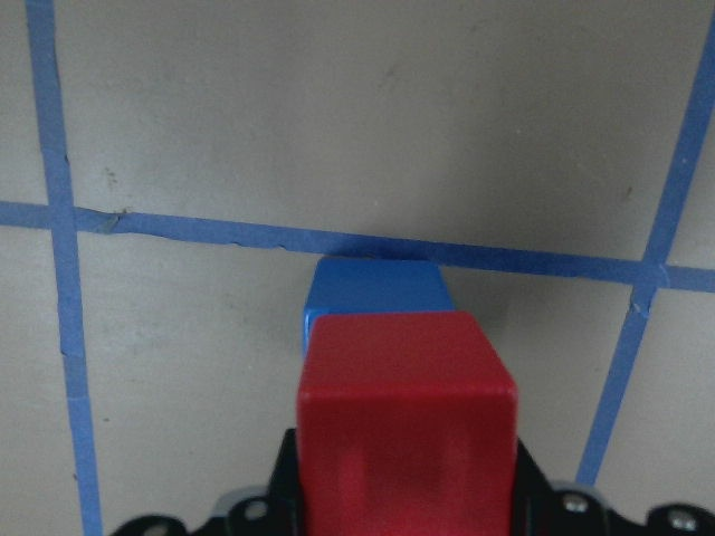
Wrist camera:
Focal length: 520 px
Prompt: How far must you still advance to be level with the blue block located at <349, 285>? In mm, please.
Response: 27 millimeters.

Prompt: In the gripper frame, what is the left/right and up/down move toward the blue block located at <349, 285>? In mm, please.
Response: 16 millimeters to the left / 50 millimeters up.

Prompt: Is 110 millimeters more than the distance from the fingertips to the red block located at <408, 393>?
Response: Yes.

